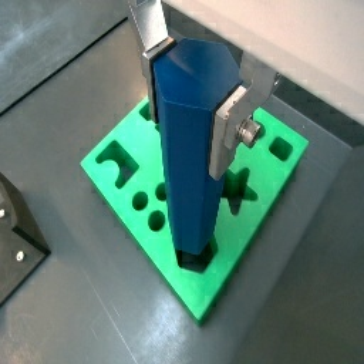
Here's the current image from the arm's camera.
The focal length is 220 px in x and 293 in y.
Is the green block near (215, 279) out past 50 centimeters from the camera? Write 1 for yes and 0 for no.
0
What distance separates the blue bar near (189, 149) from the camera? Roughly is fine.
13 centimeters
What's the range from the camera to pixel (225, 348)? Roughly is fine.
26 centimeters
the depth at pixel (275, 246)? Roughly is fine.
30 centimeters
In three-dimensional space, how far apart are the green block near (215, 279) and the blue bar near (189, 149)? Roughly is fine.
15 centimeters
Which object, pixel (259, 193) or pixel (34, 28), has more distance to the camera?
pixel (34, 28)
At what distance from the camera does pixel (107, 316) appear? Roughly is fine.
29 centimeters
